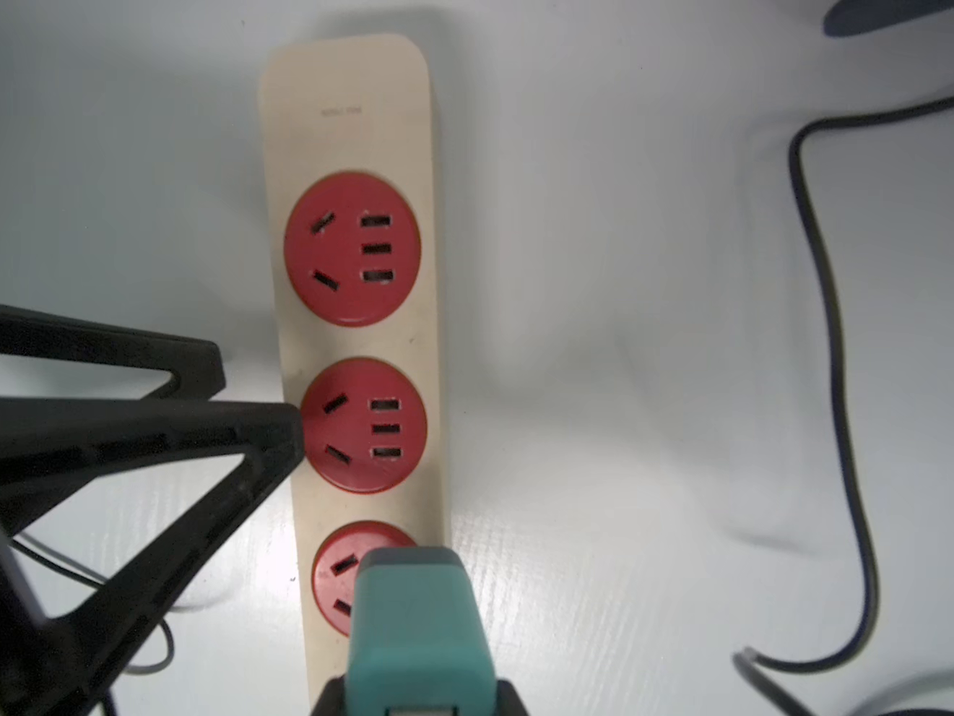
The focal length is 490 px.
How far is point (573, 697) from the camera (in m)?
0.179
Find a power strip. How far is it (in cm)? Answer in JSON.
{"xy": [349, 90], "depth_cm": 12.3}
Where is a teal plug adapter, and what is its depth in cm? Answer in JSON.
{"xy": [411, 625], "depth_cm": 8.8}
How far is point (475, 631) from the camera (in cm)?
8.6
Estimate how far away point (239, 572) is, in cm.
18.4
